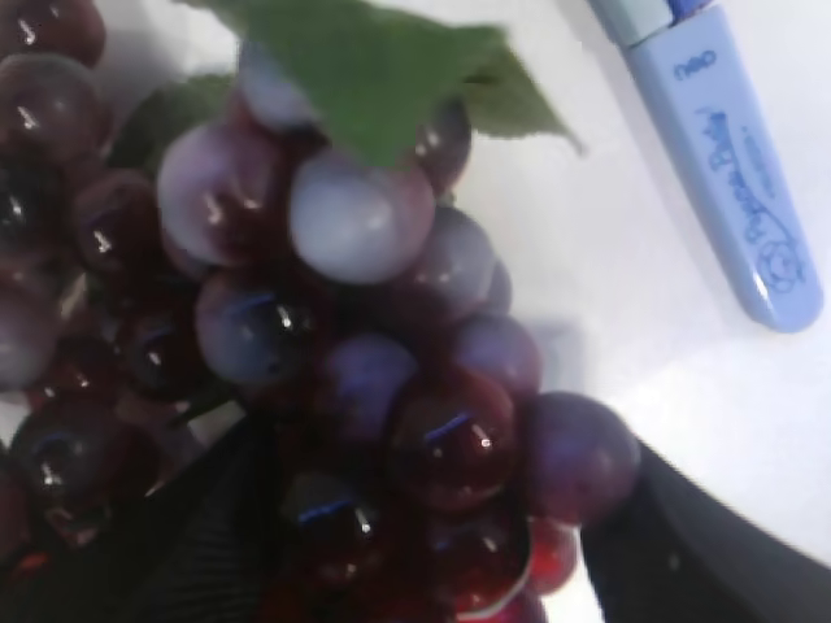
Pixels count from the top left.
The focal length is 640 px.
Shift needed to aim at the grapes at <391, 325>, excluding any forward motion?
Approximately 0.2 inches to the left and 1.4 inches up.
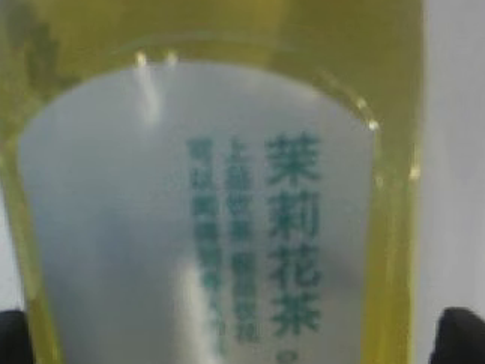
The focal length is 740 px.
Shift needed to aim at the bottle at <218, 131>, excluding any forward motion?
Approximately 0.1 inches to the left and 1.8 inches up.
